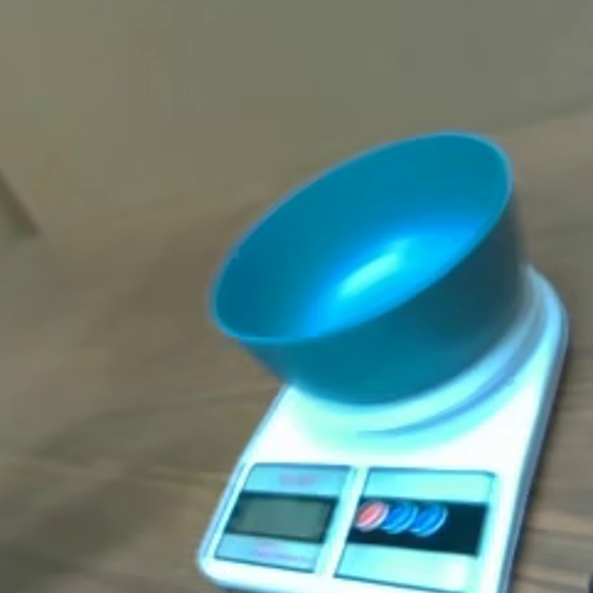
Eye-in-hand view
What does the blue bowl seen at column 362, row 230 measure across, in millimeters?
134mm
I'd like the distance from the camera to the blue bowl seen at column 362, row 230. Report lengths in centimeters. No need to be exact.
48cm
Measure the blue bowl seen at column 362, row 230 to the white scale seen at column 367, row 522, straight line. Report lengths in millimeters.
180mm
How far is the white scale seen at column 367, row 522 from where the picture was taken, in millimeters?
356mm
